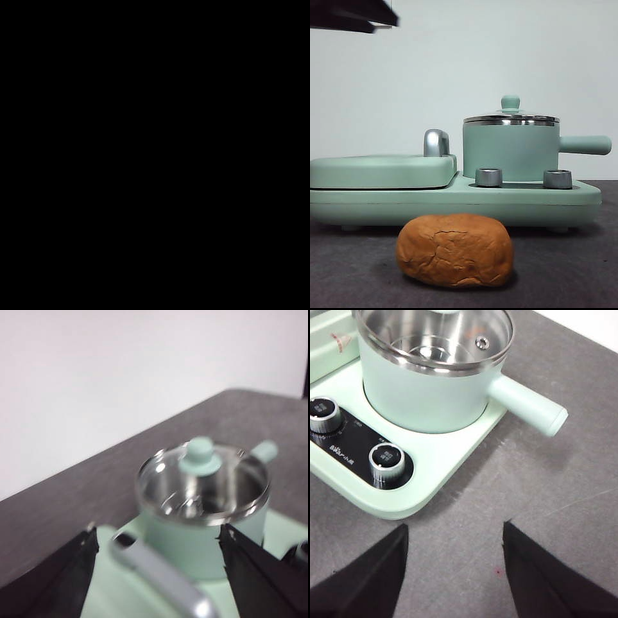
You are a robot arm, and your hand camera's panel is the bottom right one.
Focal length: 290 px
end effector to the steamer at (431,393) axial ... 17.5 cm
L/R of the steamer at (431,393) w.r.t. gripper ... left
